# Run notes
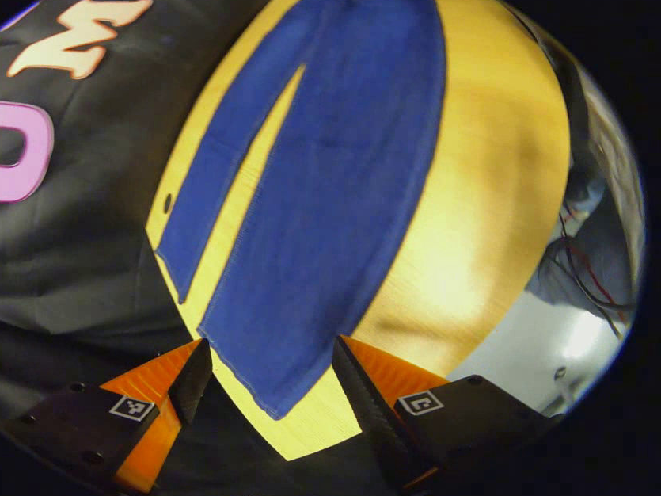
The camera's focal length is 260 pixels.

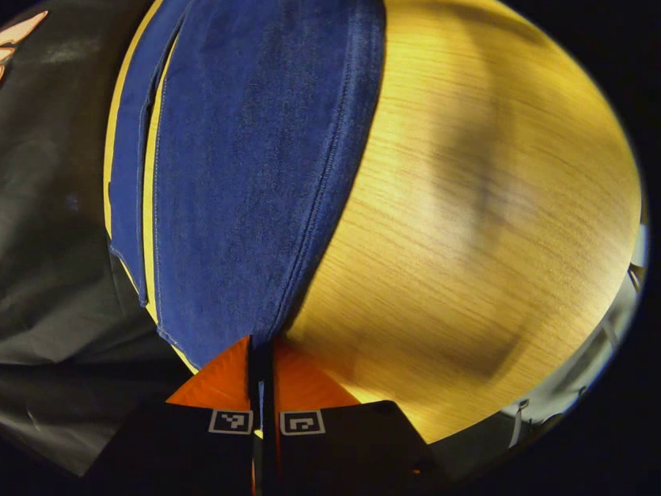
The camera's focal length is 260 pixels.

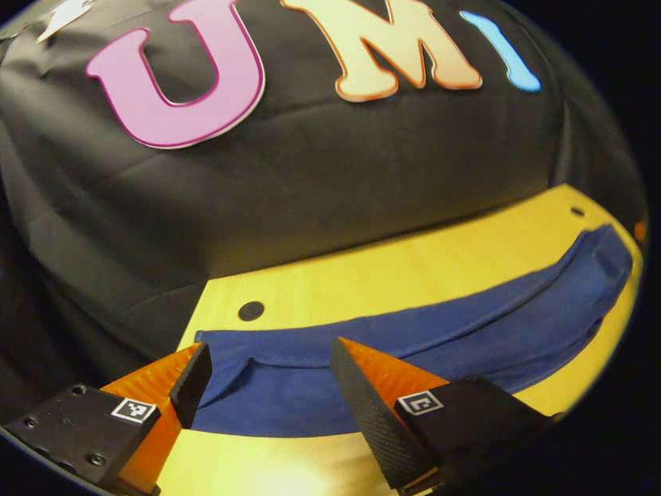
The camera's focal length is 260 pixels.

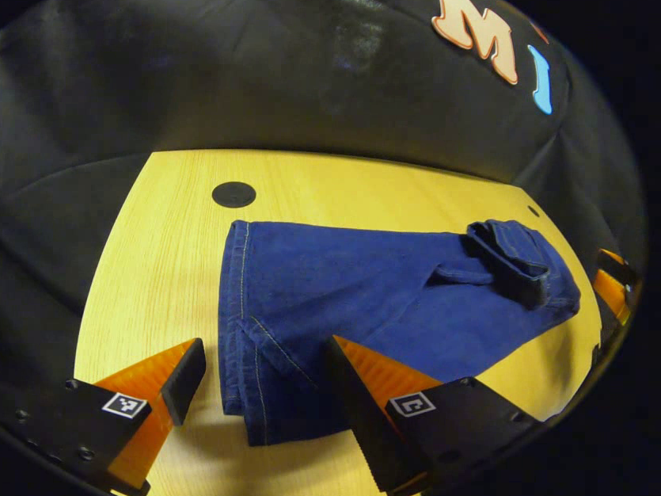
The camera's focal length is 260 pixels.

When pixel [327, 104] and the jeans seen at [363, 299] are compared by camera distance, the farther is pixel [327, 104].
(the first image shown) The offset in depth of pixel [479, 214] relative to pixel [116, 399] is 11.0 centimetres.
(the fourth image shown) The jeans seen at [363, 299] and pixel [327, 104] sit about 31.6 centimetres from each other.
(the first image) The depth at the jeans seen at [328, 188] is 23.8 centimetres.
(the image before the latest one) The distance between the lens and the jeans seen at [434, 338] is 31.7 centimetres.
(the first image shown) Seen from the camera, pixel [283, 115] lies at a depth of 30.2 centimetres.
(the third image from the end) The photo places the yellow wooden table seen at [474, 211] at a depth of 7.1 centimetres.
